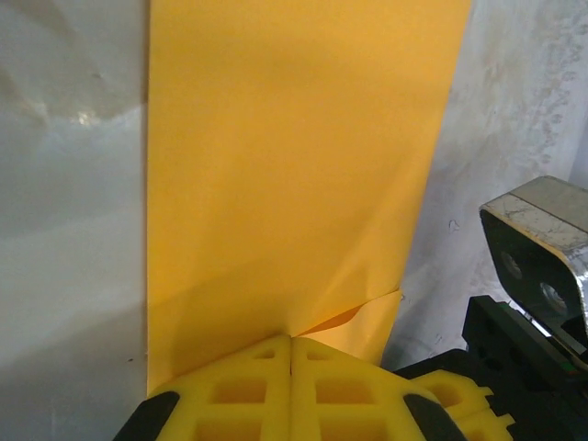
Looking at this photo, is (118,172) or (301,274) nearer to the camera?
(118,172)

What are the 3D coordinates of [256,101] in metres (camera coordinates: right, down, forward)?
(-0.006, -0.023, 0.067)

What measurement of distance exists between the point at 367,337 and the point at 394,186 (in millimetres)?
55

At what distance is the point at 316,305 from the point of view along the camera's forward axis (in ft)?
0.329

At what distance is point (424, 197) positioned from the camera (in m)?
0.138

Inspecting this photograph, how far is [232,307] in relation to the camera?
0.077 m

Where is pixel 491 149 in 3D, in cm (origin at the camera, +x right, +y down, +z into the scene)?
(10.5, -3.8, 18.5)

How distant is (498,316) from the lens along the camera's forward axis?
0.143m

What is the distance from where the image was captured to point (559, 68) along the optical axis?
260 millimetres

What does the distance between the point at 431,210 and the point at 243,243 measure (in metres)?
0.099

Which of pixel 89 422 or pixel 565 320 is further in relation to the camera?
pixel 565 320

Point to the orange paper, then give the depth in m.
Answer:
(294, 165), 0.079 m

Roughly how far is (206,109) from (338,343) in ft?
0.273

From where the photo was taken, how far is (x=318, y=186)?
87 mm

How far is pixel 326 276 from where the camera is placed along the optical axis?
100 millimetres

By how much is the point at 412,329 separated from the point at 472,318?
1.04 inches

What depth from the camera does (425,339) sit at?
18.9 cm
